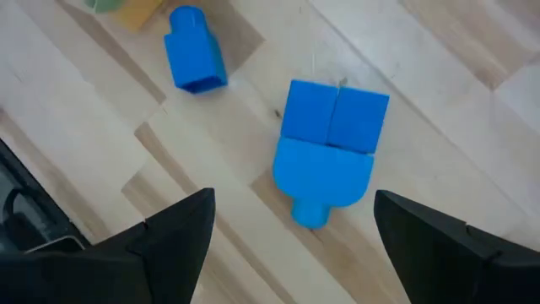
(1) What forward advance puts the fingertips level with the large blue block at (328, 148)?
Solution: 7 cm
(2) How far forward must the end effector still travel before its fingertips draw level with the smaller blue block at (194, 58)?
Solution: 11 cm
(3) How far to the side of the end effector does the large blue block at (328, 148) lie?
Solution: Right 3 cm
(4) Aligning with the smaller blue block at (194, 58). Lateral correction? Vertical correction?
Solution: Left 6 cm, then up 5 cm
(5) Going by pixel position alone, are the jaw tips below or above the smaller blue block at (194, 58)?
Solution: Below
